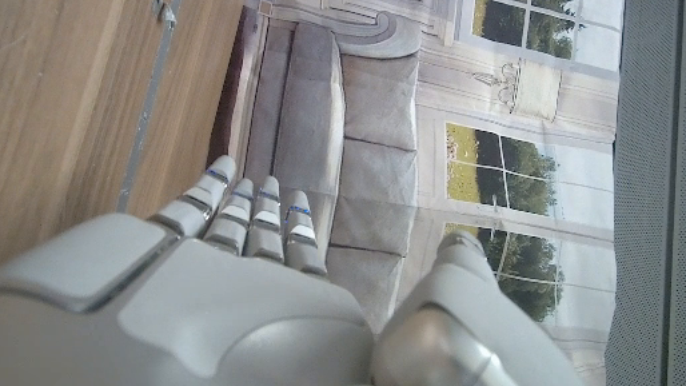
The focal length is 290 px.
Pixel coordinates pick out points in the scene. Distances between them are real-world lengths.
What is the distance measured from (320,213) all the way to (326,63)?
266mm

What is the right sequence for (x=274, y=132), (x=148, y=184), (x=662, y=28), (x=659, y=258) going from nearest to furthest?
(x=148, y=184) < (x=274, y=132) < (x=659, y=258) < (x=662, y=28)

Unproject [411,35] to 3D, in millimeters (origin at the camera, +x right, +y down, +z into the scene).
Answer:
(136, -298, 617)

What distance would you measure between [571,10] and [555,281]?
21.64 inches

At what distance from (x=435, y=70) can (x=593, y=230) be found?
445 mm

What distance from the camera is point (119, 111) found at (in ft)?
0.669

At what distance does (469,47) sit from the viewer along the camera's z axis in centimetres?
65.2

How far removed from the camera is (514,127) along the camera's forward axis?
675 millimetres

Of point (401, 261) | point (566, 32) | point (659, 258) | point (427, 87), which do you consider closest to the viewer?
point (401, 261)

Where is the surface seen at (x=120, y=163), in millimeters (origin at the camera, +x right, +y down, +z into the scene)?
(-182, -22, 223)

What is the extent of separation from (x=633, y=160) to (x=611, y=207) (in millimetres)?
878

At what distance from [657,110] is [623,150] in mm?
164

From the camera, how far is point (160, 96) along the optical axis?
26.6 cm

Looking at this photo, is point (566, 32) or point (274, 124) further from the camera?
point (566, 32)

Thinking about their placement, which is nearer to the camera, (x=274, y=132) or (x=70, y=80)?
(x=70, y=80)

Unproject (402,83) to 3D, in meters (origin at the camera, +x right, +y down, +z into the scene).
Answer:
(0.116, -0.205, 0.612)

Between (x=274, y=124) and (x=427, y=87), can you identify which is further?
(x=427, y=87)

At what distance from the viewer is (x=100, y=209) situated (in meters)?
0.208

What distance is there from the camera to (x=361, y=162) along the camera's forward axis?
548 millimetres

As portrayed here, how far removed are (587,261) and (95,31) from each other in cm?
84.4

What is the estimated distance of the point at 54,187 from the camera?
0.509 feet

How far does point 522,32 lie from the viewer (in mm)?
684

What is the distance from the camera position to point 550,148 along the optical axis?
0.684 m
